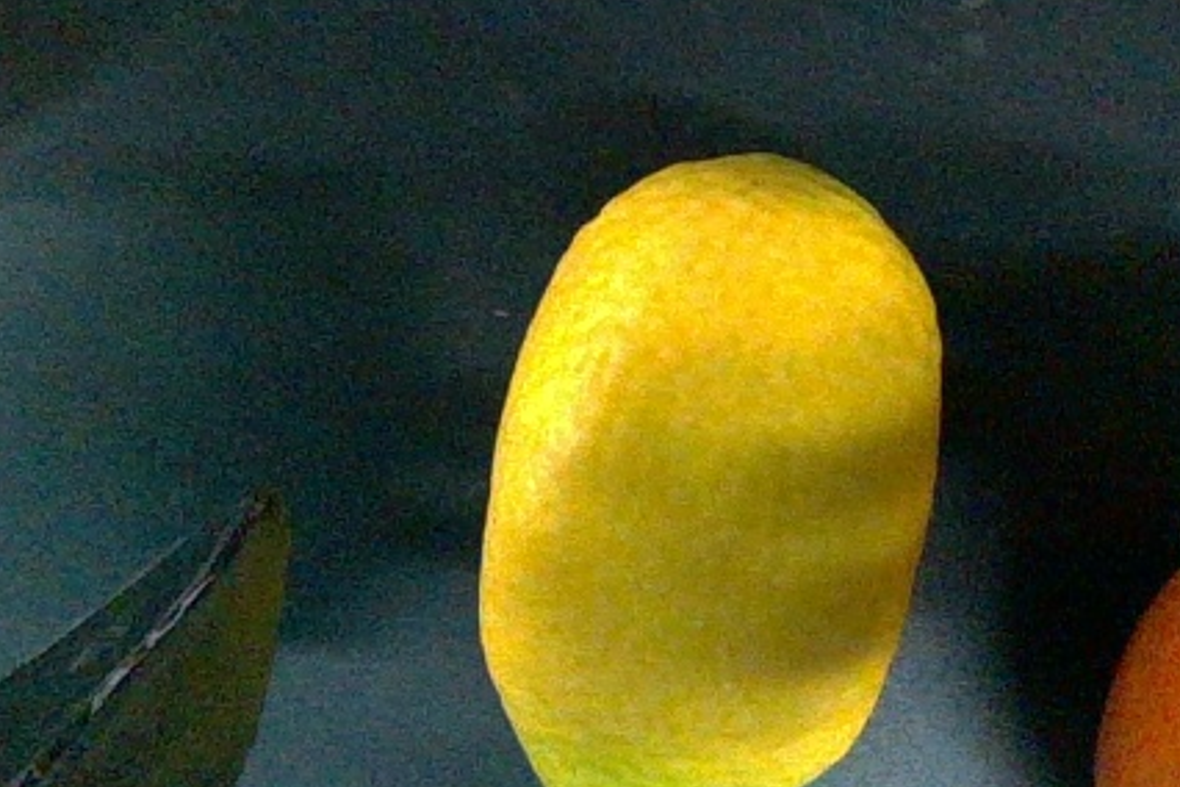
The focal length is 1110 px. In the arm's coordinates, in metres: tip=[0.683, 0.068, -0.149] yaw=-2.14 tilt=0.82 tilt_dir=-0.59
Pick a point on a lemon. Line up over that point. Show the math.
Lemon: pixel (707, 497)
Spot straight below the gripper: (711, 542)
Error right in the image ≈ 0.000 m
Error up in the image ≈ 0.004 m
Image right, in the arm's axes = (cos(yaw), sin(yaw)) = (cos(-2.14), sin(-2.14)) = (-0.539, -0.842)
Image up, in the arm's axes = (-sin(yaw), cos(yaw)) = (0.842, -0.539)
Move = error right × image right + error up × image up = 0.000 × (-0.539, -0.842) + 0.004 × (0.842, -0.539) = (0.003, -0.002) m
New position = tip + move = (0.683, 0.068) + (0.003, -0.002) = (0.686, 0.066) m
Distance to move = √(0.003² + (-0.002)²) = 0.004 m
Lined up before moving (within 0.02 m)? 0.004 < 0.02, so yes
